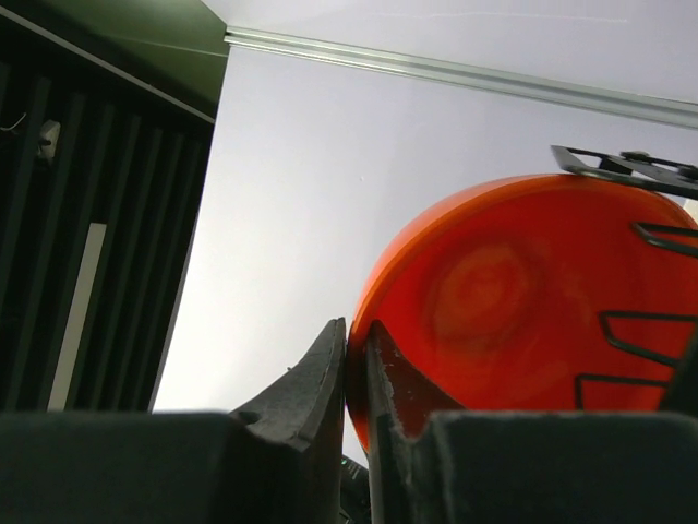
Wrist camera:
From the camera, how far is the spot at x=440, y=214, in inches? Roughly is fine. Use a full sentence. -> The depth of the spot at x=440, y=214 is 5 inches.
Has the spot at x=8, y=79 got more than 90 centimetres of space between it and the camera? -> yes
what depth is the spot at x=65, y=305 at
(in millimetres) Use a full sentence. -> The camera sees the spot at x=65, y=305 at a depth of 2198 millimetres.
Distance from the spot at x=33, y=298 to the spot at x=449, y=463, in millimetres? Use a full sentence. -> Going straight from the spot at x=449, y=463 to the spot at x=33, y=298 covers 2460 millimetres.
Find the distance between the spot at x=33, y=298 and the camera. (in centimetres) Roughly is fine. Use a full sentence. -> In this image, the depth of the spot at x=33, y=298 is roughly 206 centimetres.
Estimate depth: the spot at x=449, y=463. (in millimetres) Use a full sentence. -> In this image, the depth of the spot at x=449, y=463 is roughly 31 millimetres.
